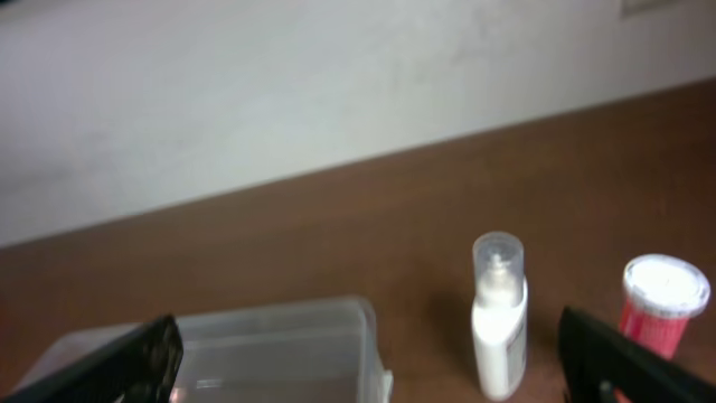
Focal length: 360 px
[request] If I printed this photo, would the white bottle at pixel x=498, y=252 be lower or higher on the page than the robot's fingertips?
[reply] higher
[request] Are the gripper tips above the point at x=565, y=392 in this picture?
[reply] yes
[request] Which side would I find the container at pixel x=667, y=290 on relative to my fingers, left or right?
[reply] right
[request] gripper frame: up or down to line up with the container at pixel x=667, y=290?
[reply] down
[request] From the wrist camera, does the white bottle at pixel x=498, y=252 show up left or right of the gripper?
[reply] right
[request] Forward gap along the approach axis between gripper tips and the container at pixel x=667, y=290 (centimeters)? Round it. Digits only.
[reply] 8
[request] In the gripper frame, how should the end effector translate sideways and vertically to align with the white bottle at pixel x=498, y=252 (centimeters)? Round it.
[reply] right 9; down 5
